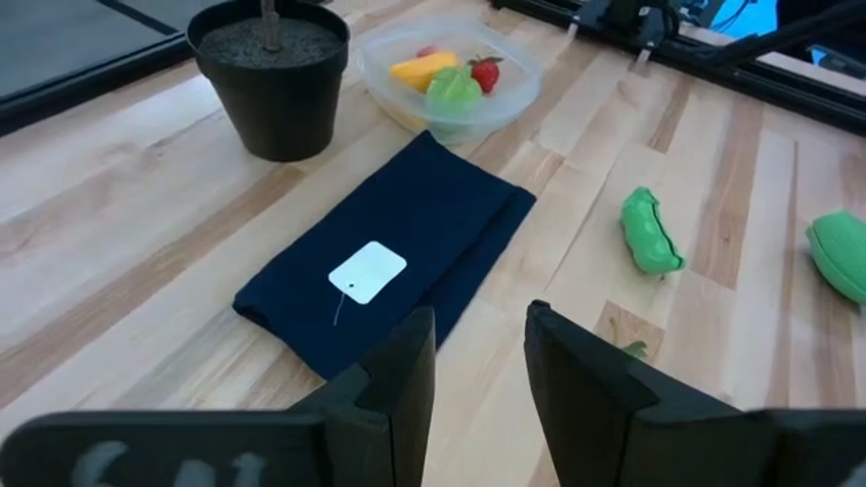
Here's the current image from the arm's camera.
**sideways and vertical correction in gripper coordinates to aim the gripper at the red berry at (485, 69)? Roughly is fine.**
Right: 2 inches, up: 3 inches.

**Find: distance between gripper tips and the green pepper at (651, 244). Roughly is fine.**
About 11 inches.

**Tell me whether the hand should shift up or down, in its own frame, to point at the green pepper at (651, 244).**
Down.

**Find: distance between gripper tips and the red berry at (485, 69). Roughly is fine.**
About 17 inches.

